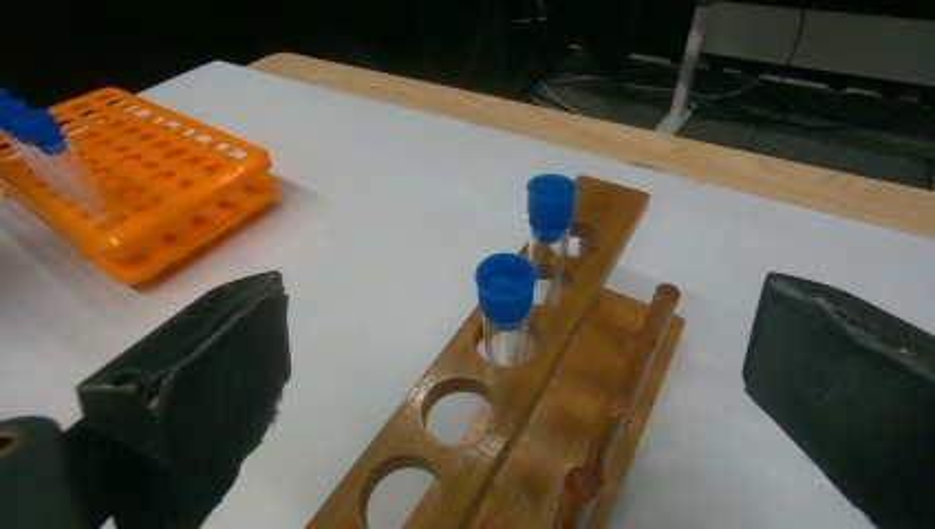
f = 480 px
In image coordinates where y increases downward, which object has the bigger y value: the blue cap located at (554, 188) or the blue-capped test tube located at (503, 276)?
the blue-capped test tube

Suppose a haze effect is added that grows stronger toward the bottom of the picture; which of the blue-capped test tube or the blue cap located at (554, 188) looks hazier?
the blue-capped test tube

